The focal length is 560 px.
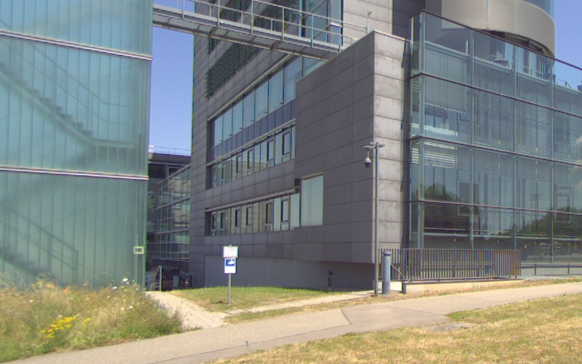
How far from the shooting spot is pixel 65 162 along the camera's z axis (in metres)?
16.7

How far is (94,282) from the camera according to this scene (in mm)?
16573

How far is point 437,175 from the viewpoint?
65.2ft

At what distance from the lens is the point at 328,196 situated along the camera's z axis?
22187 millimetres

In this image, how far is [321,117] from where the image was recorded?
23.2m

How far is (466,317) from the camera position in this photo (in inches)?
445

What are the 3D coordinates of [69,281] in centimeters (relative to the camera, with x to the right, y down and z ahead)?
(-596, 263, 1636)

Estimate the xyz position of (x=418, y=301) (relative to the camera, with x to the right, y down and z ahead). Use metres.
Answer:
(3.39, 3.04, 14.43)

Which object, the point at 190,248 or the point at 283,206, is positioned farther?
the point at 190,248

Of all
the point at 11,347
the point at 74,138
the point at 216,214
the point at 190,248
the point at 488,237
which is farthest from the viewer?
the point at 190,248

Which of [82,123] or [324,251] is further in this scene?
[324,251]

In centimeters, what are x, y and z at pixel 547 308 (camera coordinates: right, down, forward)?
(574, 271, 1173)

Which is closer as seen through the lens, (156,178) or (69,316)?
(69,316)

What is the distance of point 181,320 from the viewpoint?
41.9 feet

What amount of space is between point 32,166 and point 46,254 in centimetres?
228

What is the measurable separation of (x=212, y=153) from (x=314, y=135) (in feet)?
77.6

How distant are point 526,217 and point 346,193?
323 inches

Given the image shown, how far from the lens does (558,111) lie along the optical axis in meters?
23.8

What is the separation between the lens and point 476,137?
70.9ft

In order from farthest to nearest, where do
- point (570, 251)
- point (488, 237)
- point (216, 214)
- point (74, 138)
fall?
point (216, 214), point (570, 251), point (488, 237), point (74, 138)

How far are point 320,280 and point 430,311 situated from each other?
12.9 meters

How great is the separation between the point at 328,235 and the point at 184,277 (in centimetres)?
4026

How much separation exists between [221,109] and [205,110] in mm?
4487
